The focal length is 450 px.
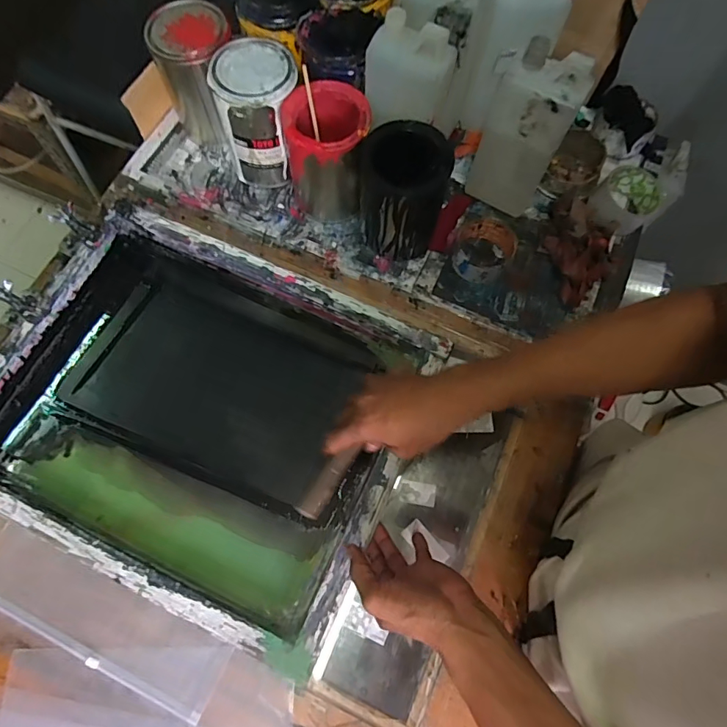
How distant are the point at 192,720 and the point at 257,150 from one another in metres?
0.655

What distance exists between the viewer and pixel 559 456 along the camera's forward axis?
574mm

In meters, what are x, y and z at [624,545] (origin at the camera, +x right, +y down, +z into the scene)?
(0.173, 0.121, 0.298)

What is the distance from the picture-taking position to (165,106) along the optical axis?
655mm

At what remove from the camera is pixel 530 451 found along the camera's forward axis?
553 millimetres

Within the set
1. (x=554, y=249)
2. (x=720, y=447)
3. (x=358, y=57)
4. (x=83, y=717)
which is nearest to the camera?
(x=720, y=447)

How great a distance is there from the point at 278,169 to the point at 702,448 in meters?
0.581

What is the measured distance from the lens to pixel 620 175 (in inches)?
25.38

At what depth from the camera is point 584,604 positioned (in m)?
0.317

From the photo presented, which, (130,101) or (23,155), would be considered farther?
(23,155)

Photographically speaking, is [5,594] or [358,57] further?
[358,57]

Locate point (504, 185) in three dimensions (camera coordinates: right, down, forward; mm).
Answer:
(195, -245, 621)

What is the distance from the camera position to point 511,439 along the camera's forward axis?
0.556 m

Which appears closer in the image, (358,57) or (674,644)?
(674,644)

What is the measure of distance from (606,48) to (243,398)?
2.427 ft

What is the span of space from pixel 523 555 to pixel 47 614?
522 mm

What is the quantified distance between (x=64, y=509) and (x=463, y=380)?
18.22 inches

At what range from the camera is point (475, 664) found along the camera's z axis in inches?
13.48

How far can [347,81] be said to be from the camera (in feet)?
1.819

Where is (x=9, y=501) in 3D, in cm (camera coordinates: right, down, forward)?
(-37.3, 14.5, 47.5)

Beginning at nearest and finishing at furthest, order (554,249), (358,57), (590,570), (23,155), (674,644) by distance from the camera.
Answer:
1. (674,644)
2. (590,570)
3. (358,57)
4. (554,249)
5. (23,155)

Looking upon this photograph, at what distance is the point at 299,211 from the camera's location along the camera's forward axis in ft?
2.125

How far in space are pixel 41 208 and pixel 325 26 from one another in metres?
1.319
